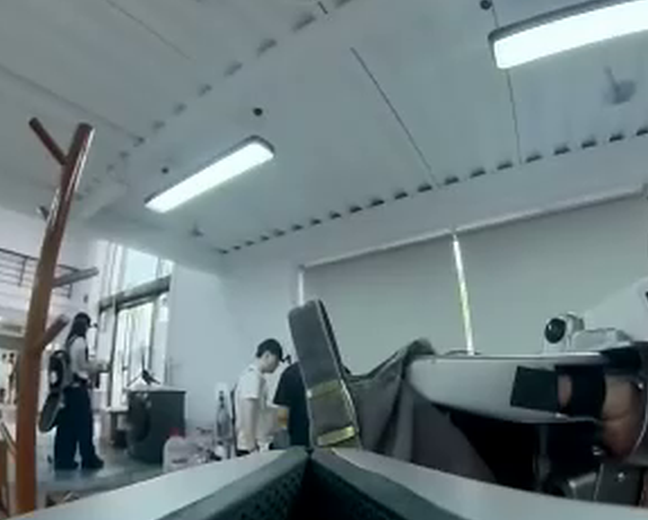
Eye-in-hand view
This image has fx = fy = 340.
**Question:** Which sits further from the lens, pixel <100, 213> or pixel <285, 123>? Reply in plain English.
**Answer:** Pixel <100, 213> is the more distant one.

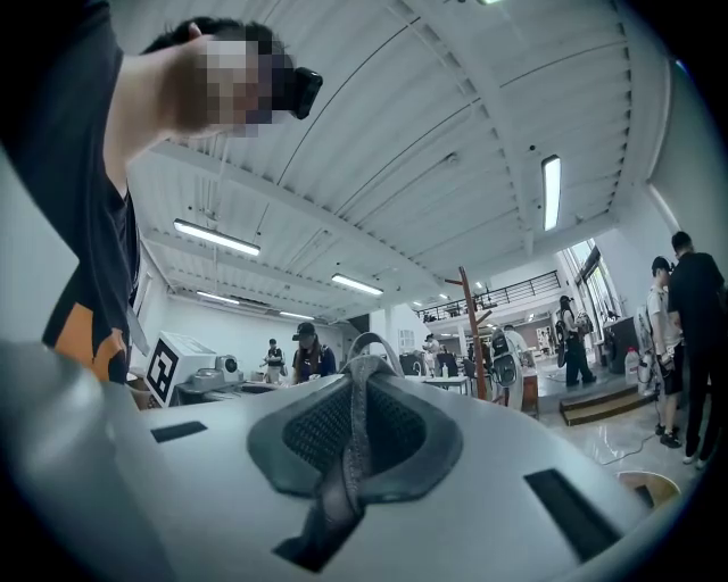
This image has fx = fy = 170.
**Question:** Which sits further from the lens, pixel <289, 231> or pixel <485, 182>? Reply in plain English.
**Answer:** Pixel <289, 231> is the more distant one.

